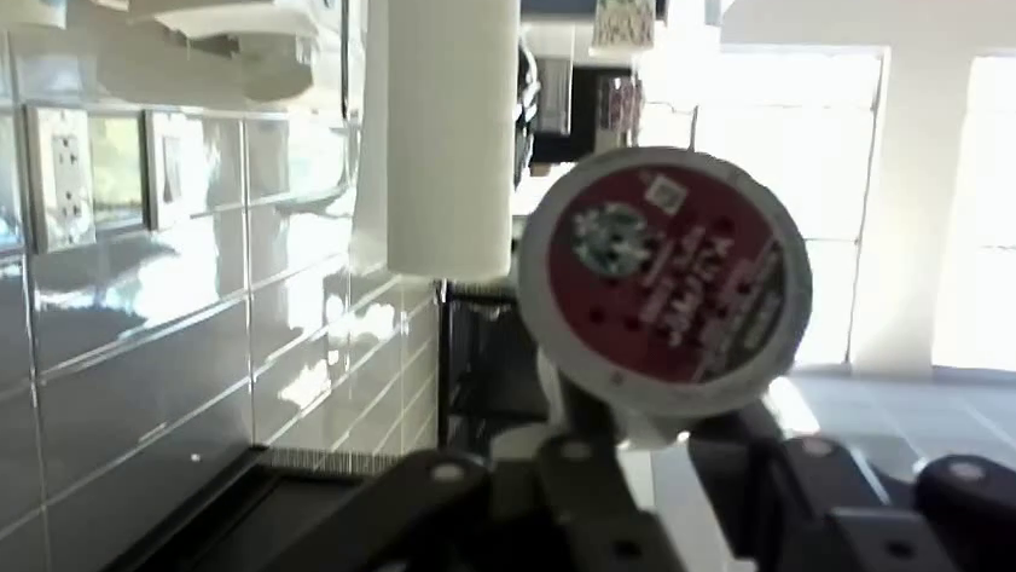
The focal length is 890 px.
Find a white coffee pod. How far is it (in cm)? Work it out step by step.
Pixel: (666, 393)
Opposite edges: (565, 178), (767, 388)
Apparent size = √((767 − 565)² + (388 − 178)²) = 291 px
Physical size ≈ 4.5 cm
Distance from the camera = focal length × physical size ÷ apparent size = 890 × 4.5 ÷ 291 = 13.8 cm
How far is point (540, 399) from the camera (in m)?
2.154
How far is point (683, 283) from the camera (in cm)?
13.7
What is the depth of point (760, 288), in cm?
13.6
